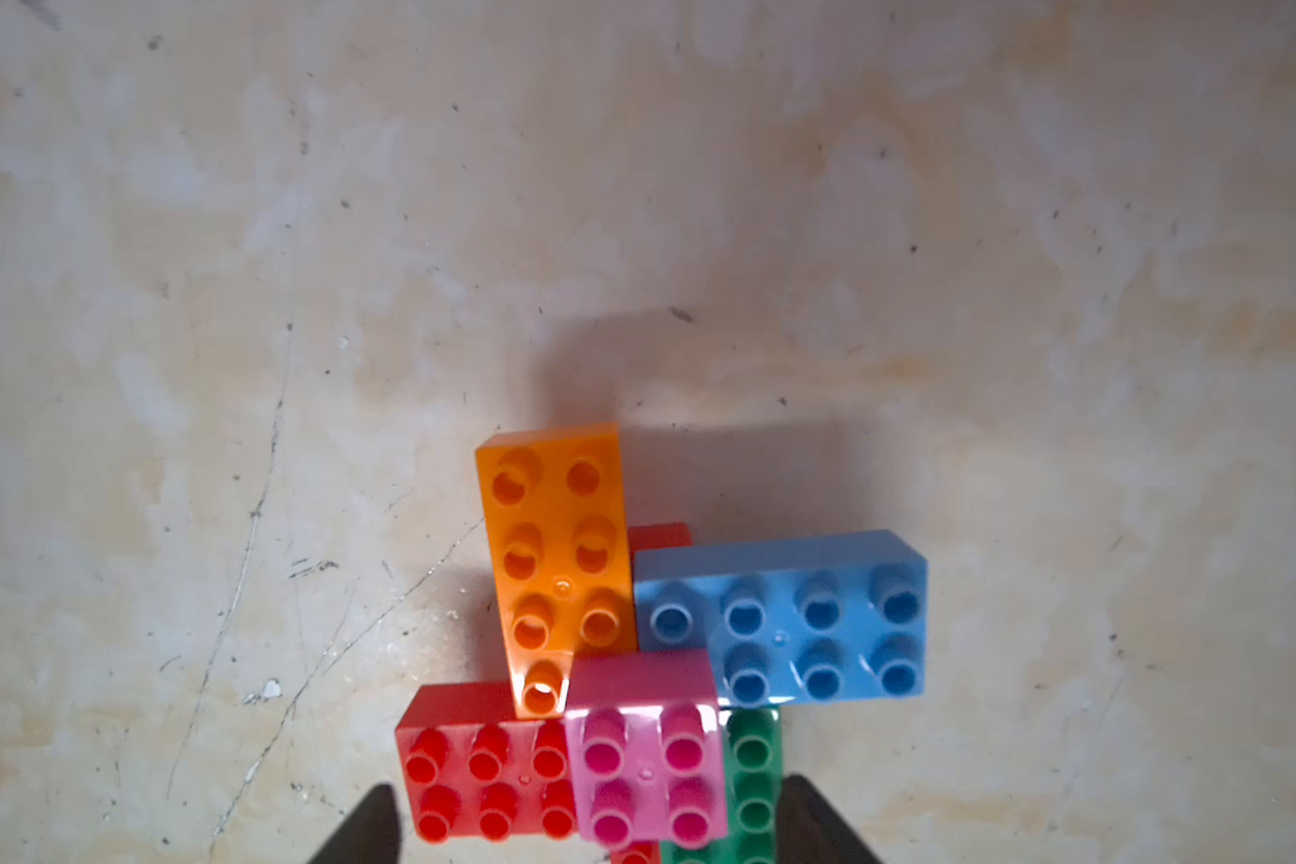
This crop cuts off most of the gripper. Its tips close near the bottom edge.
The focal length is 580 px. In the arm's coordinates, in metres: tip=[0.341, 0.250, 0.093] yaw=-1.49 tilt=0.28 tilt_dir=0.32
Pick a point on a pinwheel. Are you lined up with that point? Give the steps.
Pinwheel: pixel (644, 758)
Spot straight below the gripper: (588, 748)
Offset right in the image ≈ 0.012 m
Offset up in the image ≈ -0.004 m
Image right, in the arm's axes = (cos(yaw), sin(yaw)) = (cos(-1.49), sin(-1.49)) = (0.081, -0.997)
Image up, in the arm's axes = (-sin(yaw), cos(yaw)) = (0.997, 0.081)
Move = offset right × image right + offset up × image up = 0.012 × (0.081, -0.997) + (-0.004) × (0.997, 0.081) = (-0.003, -0.012) m
Goal = tip + move = (0.341, 0.250) + (-0.003, -0.012) = (0.338, 0.238) m
Distance to move = √((-0.003)² + (-0.012)²) = 0.012 m
Lined up (within 0.02 m)? 0.012 < 0.02, so yes
